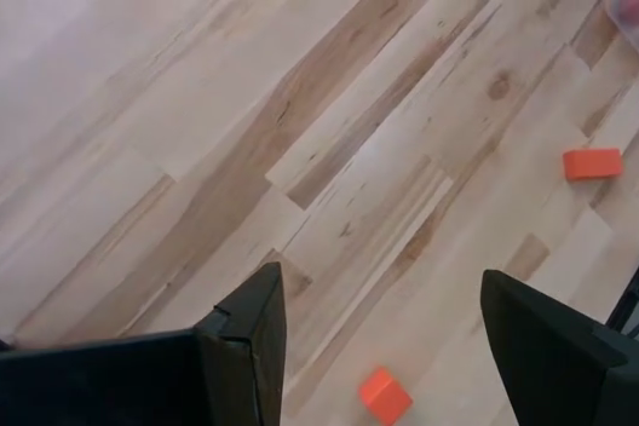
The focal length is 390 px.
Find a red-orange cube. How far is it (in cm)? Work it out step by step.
Pixel: (385, 396)
Edge pixels: (368, 411), (400, 382)
Size in pixels = √((400 − 368)² + (411 − 382)²) = 43 px
True size ≈ 3.3 cm
Distance from the camera = focal length × true size ÷ size in pixels = 390 × 3.3 ÷ 43 = 29.9 cm
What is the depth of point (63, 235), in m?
0.28
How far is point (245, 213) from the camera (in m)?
0.32
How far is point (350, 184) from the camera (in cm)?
34.0
